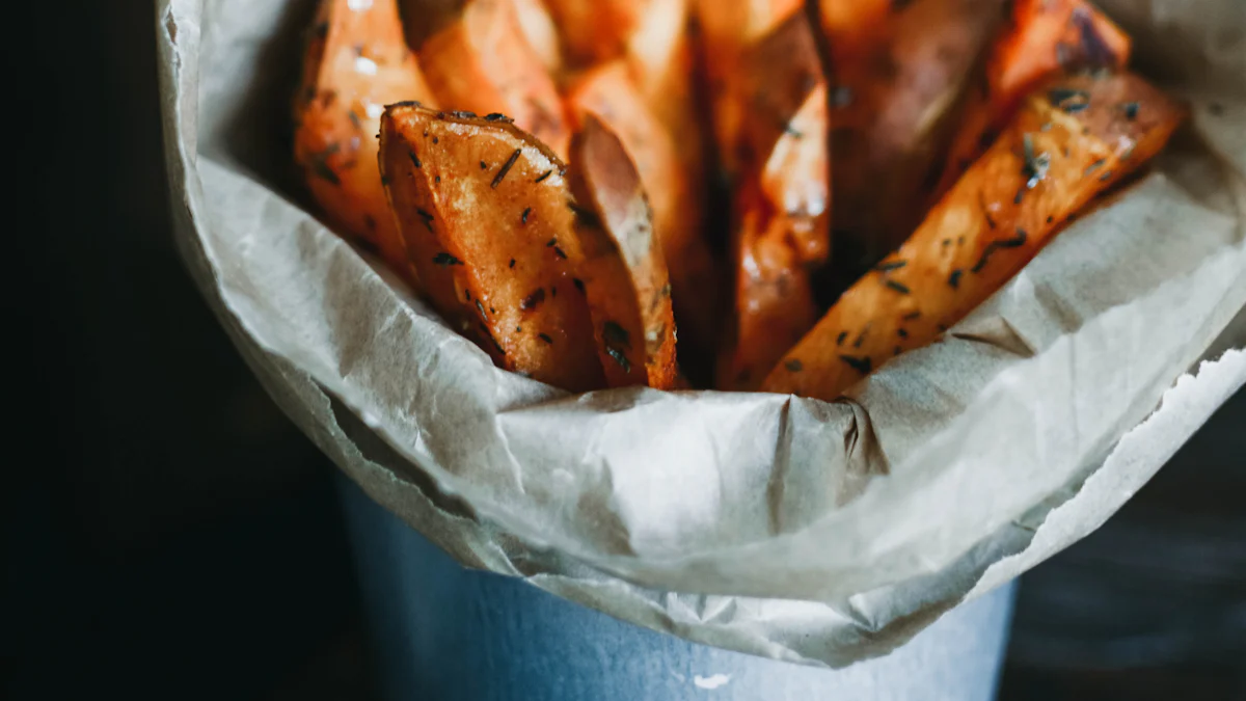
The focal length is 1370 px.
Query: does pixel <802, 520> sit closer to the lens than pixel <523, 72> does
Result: Yep.
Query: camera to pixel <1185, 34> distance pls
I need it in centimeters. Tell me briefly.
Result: In this image, the depth of pixel <1185, 34> is roughly 18.3 cm.
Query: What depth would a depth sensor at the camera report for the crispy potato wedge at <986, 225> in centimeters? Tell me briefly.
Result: The crispy potato wedge at <986, 225> has a depth from the camera of 16.9 cm.
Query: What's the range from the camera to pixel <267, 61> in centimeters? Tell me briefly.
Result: Looking through the camera, pixel <267, 61> is about 18.8 cm away.
